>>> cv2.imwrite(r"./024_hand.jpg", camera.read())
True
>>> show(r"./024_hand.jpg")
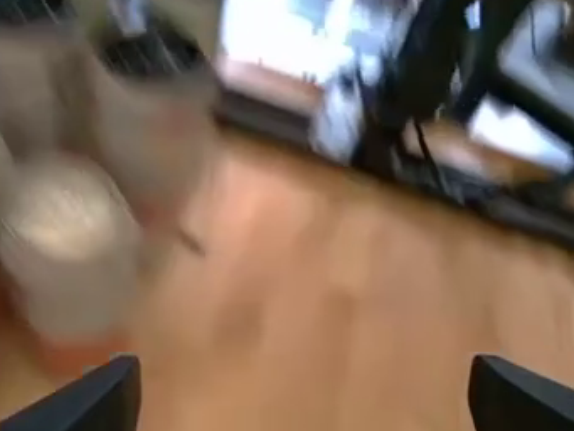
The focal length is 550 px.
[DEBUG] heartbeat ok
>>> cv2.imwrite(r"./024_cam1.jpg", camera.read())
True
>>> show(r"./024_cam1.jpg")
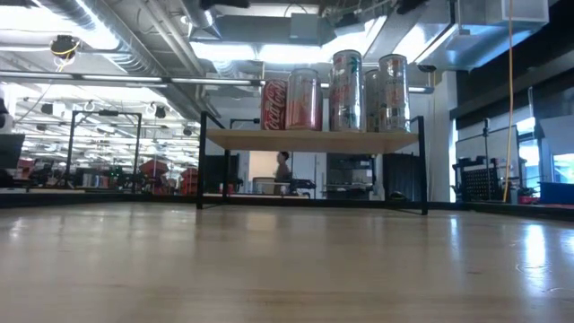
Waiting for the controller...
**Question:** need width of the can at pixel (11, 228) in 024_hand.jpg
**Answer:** 0.063 m

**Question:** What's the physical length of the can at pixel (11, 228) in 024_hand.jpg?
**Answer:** 0.100 m

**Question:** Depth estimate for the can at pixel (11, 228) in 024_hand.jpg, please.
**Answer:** 0.244 m

